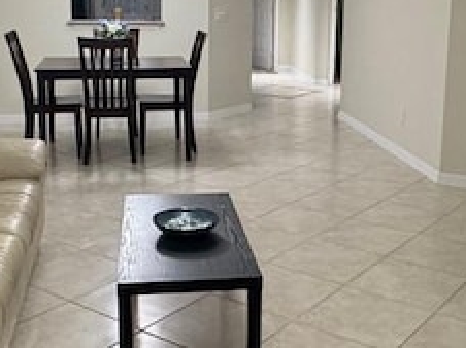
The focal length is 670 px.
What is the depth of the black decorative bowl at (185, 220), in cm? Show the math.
Opposite edges: (153, 222), (217, 222)
Real span ≈ 24.0 cm
Span in pixels = 217 - 153 = 64 px
Distance from the camera = focal length · real span / span in pixels = 670 · 24.0 / 64 = 251.2 cm
